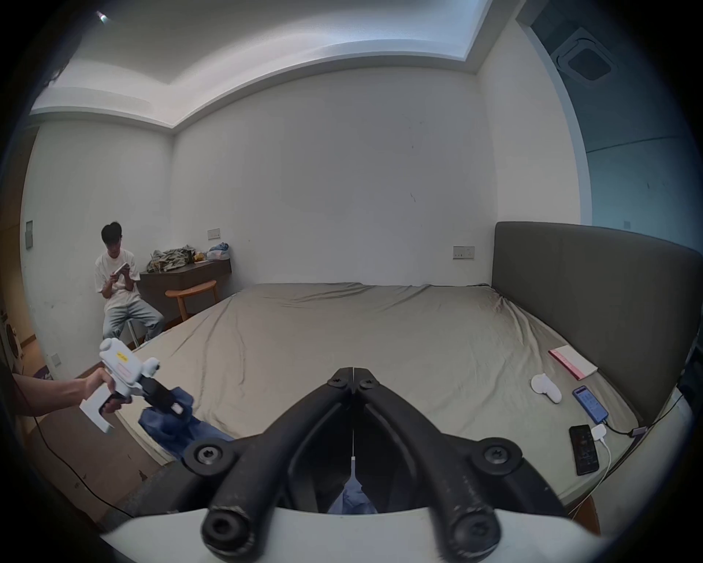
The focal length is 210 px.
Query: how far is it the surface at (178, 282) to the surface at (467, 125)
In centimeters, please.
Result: roughly 249.0 centimeters
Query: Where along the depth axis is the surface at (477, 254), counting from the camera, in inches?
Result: roughly 55.0 inches
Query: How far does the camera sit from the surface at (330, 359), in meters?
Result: roughly 0.704 meters
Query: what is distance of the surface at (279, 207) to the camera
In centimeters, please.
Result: roughly 155.0 centimeters
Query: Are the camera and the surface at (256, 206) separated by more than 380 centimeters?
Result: no
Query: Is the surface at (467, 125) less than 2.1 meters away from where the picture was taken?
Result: yes
